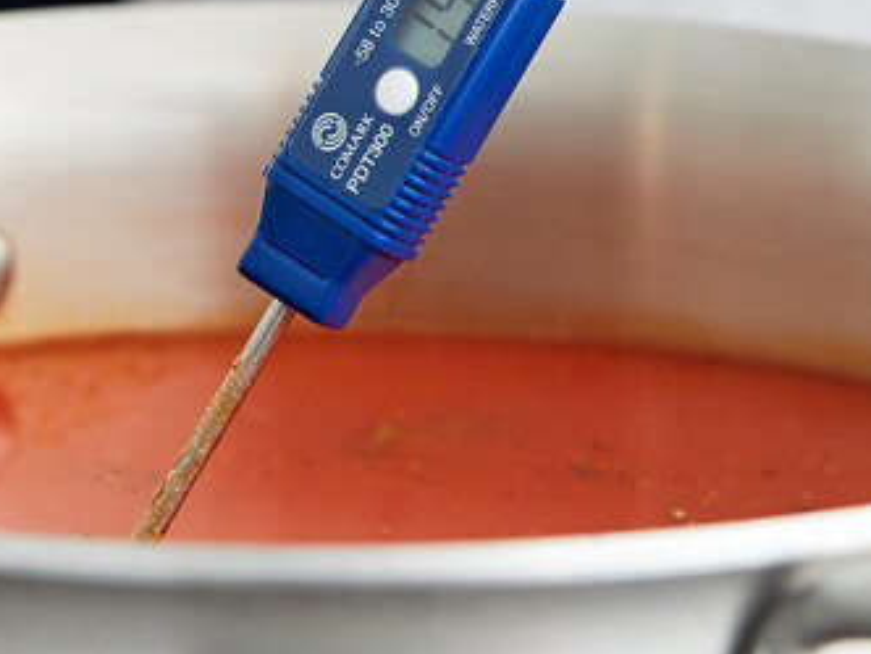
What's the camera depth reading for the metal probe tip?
0.479 m.
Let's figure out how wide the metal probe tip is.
0.003 m.
